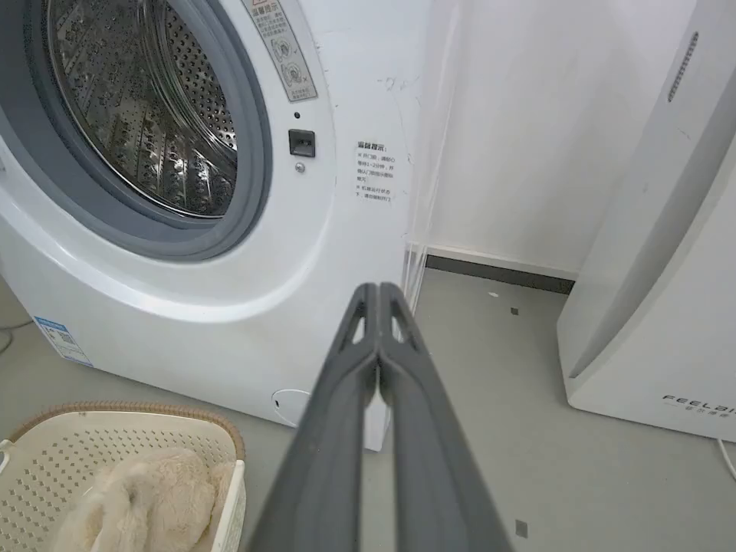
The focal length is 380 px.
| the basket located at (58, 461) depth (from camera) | 50.2 centimeters |
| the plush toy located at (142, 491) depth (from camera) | 35.5 centimeters |
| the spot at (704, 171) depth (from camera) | 40.3 centimeters |
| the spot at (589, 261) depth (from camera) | 65.8 centimeters |
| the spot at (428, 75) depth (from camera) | 26.2 centimeters |
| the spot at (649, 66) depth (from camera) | 60.0 centimeters |
